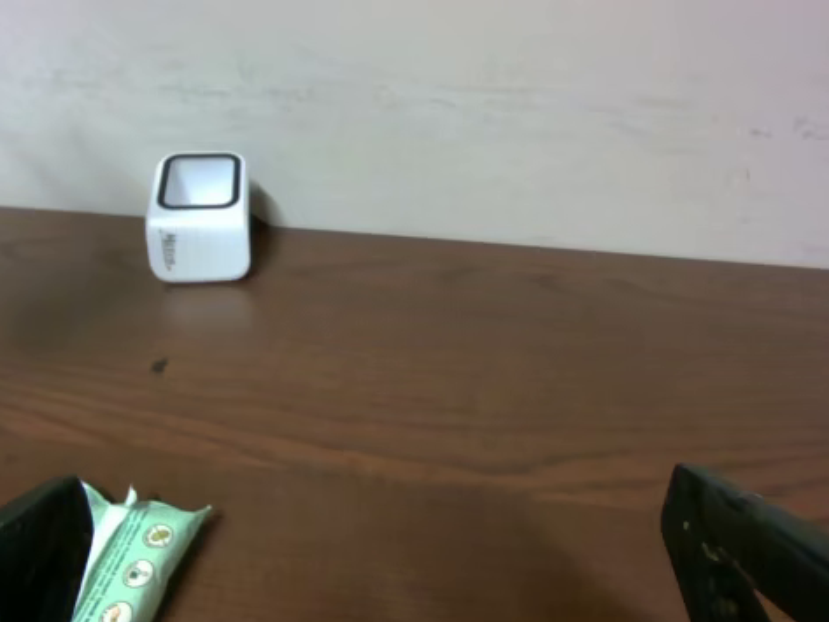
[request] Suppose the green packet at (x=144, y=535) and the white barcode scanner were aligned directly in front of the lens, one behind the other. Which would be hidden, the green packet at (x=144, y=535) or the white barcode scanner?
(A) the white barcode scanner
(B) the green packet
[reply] A
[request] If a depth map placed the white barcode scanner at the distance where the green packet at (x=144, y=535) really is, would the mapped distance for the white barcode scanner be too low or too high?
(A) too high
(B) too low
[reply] B
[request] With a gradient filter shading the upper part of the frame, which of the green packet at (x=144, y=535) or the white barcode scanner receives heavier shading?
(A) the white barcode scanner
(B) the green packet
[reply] A
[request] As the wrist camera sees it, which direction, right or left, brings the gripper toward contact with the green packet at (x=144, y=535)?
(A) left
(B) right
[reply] A
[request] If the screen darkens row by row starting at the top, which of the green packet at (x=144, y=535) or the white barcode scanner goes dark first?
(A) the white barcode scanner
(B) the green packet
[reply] A
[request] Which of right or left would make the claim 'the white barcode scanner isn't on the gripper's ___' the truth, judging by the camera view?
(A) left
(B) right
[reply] B
